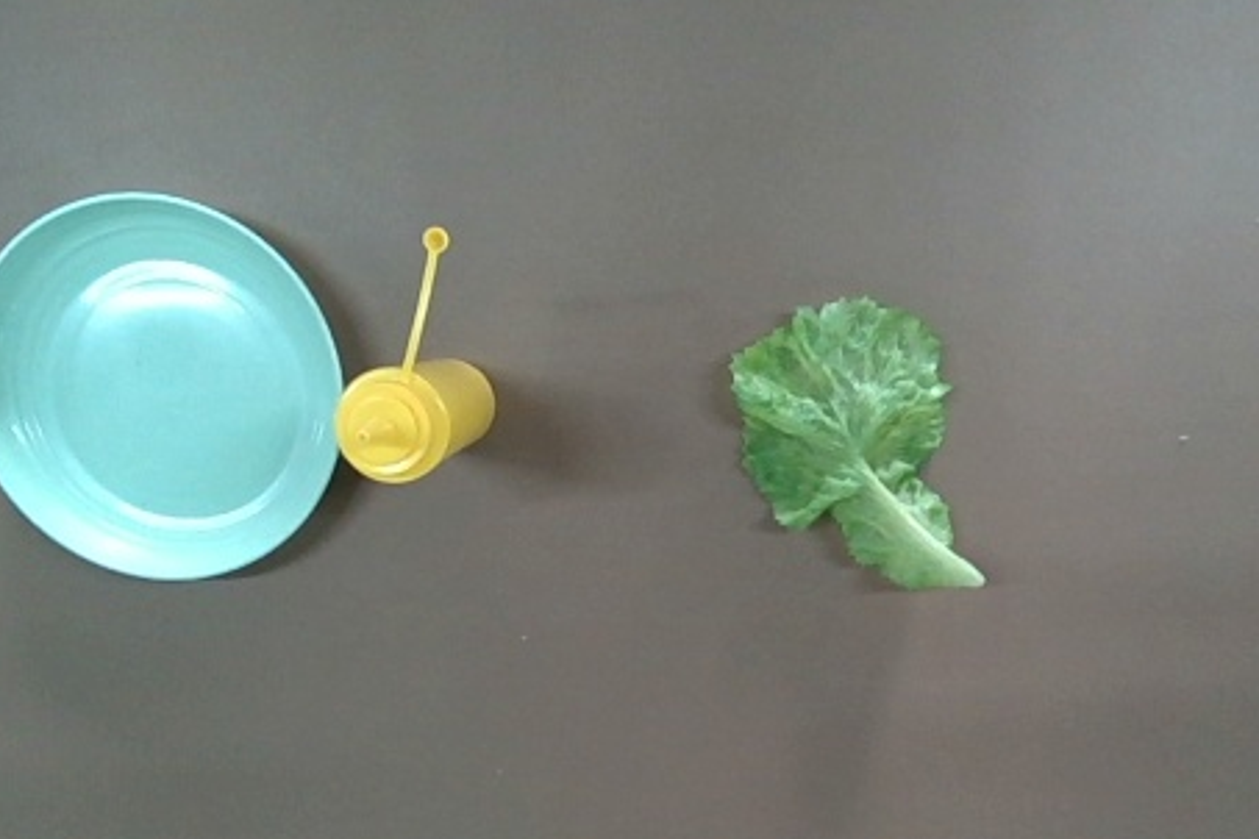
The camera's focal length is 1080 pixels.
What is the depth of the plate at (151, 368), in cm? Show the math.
Physical span ≈ 19.8 cm
Edges: (151, 195), (151, 576)
Apparent span = 576 - 195 = 381 px
Depth = focal length · physical span / apparent span = 1080 · 19.8 / 381 = 56.1 cm
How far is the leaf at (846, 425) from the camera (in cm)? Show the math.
Physical span ≈ 14.0 cm
Edges: (825, 306), (871, 566)
Apparent span = √((871 - 825)² + (566 - 306)²) = 264 px
Depth = focal length · physical span / apparent span = 1080 · 14.0 / 264 = 57.3 cm
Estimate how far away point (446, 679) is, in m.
0.617
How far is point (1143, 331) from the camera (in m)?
0.575
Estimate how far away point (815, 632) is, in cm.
61.2
